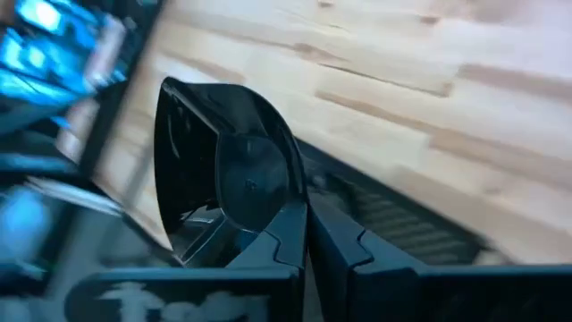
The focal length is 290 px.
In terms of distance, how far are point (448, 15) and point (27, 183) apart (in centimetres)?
72.5

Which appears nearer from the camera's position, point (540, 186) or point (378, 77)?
point (540, 186)

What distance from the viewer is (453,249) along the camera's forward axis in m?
0.292

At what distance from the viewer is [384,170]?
33.8 cm

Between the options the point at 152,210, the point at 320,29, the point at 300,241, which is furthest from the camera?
the point at 152,210

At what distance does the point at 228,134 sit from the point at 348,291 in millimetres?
90

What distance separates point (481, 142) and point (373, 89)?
131mm

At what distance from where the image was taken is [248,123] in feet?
0.426

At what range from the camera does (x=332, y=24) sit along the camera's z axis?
1.307 ft

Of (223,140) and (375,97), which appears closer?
(223,140)

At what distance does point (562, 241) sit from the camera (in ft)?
0.836

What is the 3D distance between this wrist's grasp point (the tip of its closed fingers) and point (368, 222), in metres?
0.250

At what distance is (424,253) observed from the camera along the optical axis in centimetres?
30.5

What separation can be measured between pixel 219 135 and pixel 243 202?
33 mm

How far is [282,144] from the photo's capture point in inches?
4.85

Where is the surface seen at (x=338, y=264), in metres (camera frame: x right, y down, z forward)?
(0.013, 0.025, 0.070)

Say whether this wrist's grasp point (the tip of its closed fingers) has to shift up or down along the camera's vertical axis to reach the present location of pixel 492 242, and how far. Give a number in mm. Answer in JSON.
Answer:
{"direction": "down", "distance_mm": 61}

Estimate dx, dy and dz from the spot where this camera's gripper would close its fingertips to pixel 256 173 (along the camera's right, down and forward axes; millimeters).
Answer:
(-23, -13, 21)

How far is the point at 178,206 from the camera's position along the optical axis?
14.8cm

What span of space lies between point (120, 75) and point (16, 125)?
20.0 centimetres

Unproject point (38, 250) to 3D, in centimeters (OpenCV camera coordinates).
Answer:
(-54.0, 19.8, 63.0)

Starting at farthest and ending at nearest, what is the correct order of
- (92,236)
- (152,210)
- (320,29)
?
(92,236) → (152,210) → (320,29)

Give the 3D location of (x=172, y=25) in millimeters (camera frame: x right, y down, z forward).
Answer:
(-223, -269, 574)

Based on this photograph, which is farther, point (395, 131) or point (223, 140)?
point (395, 131)

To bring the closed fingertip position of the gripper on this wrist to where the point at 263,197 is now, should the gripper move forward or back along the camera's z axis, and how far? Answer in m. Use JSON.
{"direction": "forward", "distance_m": 0.019}

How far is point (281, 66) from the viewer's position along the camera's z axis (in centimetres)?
43.1

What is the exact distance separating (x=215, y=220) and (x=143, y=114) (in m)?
0.519
